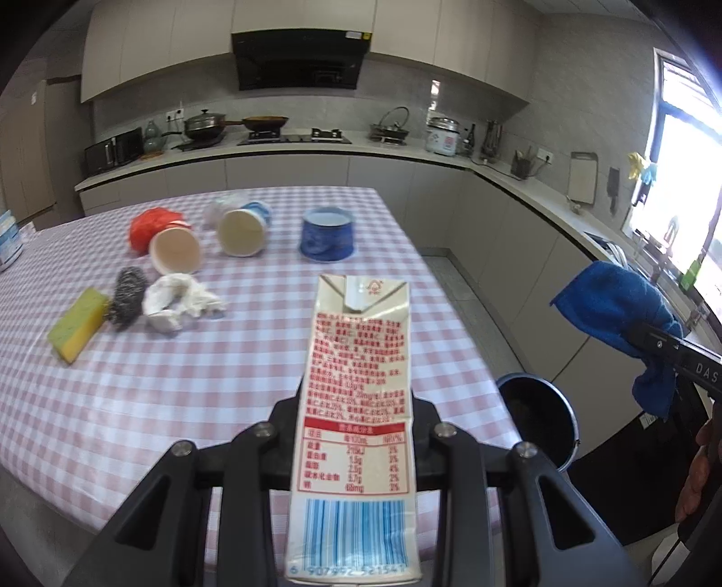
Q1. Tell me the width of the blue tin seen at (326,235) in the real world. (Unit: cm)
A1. Best guess: 7.2cm.

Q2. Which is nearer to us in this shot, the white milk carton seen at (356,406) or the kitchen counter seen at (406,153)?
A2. the white milk carton

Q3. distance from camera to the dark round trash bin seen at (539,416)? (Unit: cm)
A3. About 50.2cm from the camera.

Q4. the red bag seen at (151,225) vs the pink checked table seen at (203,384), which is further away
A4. The red bag.

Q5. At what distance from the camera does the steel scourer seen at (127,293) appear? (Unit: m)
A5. Looks like 0.238m.

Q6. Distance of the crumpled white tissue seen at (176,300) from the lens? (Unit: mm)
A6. About 283mm from the camera.

